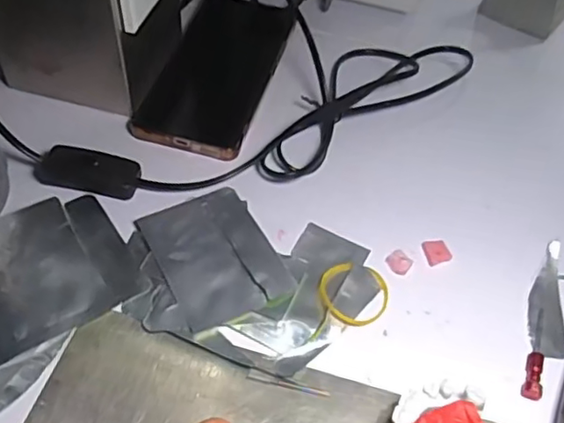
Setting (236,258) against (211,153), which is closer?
(236,258)

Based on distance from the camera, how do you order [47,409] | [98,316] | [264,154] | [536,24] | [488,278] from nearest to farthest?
1. [47,409]
2. [98,316]
3. [488,278]
4. [264,154]
5. [536,24]

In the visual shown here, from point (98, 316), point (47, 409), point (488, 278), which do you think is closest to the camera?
point (47, 409)

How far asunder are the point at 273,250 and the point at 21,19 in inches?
9.20

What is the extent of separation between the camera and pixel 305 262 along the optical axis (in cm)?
36.1

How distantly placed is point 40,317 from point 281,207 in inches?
6.26

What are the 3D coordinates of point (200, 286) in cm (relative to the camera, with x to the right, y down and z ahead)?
(-4.7, 4.3, 34.6)

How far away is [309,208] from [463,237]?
0.325 feet

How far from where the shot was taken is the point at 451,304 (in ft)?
1.171

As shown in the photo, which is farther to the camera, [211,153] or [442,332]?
[211,153]

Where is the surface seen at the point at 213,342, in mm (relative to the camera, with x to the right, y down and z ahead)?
(-37, 72, 328)

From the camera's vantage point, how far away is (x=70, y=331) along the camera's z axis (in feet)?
1.068

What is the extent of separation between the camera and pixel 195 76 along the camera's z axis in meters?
0.533

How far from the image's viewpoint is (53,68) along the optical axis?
42.9cm

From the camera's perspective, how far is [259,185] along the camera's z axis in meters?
0.401

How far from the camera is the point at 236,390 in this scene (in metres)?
0.310

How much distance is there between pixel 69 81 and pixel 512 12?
36.8cm

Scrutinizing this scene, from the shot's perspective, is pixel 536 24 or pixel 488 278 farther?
pixel 536 24

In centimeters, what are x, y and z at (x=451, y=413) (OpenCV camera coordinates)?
(7.8, 9.3, 27.6)

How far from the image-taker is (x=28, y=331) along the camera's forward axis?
0.323 meters

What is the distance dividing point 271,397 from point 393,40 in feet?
1.083

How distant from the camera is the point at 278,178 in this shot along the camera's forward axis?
405 mm

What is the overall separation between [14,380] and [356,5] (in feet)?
1.356
